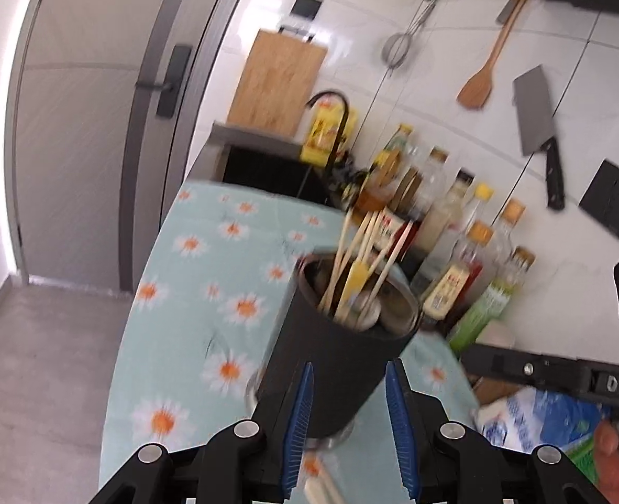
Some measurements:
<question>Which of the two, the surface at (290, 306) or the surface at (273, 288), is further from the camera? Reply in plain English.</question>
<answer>It would be the surface at (273, 288).</answer>
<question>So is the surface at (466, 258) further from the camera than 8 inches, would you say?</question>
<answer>Yes</answer>
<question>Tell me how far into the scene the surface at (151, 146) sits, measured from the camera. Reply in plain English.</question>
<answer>I'd say 44 inches.</answer>
